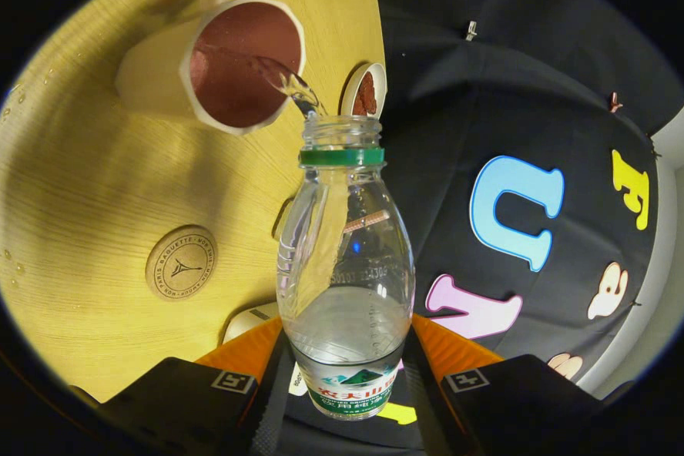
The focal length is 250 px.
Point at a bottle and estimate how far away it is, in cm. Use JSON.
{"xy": [346, 276], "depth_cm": 9.1}
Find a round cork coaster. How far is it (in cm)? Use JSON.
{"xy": [181, 261], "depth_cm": 20.2}
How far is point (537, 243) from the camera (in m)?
0.556
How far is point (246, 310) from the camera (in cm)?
32.5
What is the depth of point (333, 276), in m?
0.091
